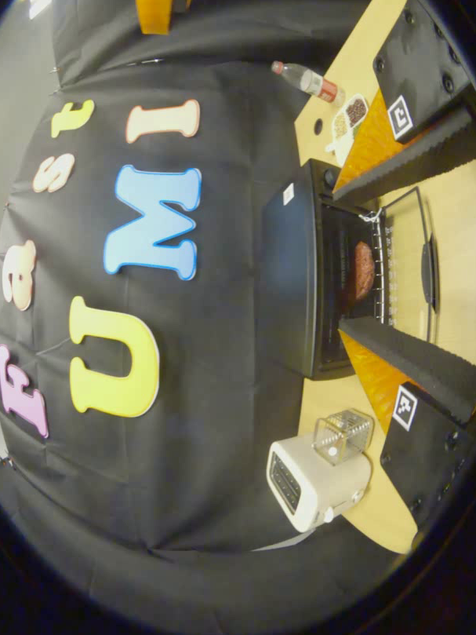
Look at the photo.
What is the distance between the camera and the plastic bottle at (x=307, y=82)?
Approximately 352 millimeters.
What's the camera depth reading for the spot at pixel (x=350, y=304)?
Approximately 396 millimeters.
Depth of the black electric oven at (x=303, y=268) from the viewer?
Approximately 377 millimeters.
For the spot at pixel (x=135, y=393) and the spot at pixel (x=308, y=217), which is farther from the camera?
The spot at pixel (x=135, y=393).
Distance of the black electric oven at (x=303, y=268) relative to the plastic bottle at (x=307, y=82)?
Approximately 441 millimeters.
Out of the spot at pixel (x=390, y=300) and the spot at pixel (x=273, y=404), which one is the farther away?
The spot at pixel (x=273, y=404).
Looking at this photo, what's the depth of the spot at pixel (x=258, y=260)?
Approximately 704 millimeters.
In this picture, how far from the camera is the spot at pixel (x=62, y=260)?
Approximately 573 millimeters.
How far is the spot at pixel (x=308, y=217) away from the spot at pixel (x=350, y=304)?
Approximately 173 millimeters.
